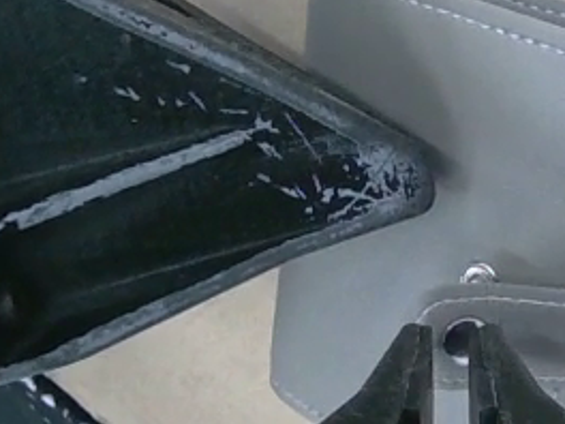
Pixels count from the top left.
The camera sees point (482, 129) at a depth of 15.1 centimetres.
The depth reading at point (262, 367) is 23.9 centimetres.
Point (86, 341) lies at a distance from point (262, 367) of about 10.6 centimetres.
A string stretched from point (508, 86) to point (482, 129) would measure 1.0 centimetres.
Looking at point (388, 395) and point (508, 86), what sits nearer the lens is point (388, 395).
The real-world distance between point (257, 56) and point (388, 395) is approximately 6.0 centimetres.
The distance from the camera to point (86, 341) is 13.8 centimetres.
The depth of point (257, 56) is 13.8 centimetres.
